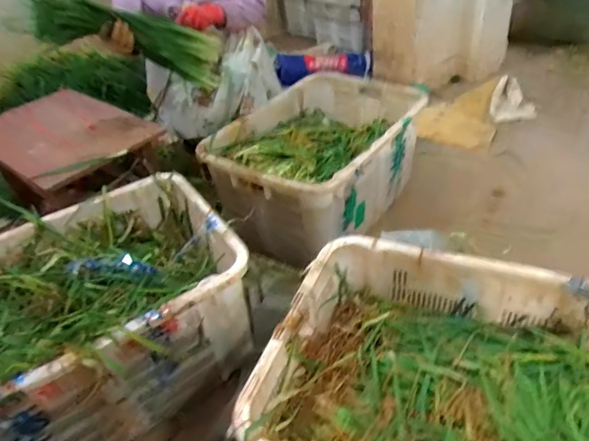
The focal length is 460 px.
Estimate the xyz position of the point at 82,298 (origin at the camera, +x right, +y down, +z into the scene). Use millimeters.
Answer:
(-482, 177, 1066)

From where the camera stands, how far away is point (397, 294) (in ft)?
3.226

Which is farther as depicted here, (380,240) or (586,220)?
(586,220)

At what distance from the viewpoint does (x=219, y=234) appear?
1.080 m

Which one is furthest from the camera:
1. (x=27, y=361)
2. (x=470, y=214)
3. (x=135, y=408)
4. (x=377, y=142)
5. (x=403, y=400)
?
(x=470, y=214)

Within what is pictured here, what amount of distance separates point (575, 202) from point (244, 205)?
1.137 metres

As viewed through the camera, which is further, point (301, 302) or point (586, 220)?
point (586, 220)

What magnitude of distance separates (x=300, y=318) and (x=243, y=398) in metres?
0.185

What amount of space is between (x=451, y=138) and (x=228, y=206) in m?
1.079

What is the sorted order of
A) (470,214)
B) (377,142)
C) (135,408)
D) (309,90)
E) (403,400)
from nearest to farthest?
1. (403,400)
2. (135,408)
3. (377,142)
4. (470,214)
5. (309,90)

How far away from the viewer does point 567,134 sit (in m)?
1.982

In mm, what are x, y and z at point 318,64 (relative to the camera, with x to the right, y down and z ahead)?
(135, -863, 2516)

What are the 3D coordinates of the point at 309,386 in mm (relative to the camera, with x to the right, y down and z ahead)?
(28, 304, 828)

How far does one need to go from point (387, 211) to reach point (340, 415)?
36.32 inches

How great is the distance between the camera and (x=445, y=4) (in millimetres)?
2247

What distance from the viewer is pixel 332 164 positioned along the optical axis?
1319mm

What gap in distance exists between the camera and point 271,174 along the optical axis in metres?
1.275

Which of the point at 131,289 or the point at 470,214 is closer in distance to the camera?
the point at 131,289

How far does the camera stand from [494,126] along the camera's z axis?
6.746ft

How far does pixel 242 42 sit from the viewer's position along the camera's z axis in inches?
67.90

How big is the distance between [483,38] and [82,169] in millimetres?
2128

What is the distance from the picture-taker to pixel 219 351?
1072mm

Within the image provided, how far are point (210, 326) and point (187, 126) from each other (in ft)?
3.119
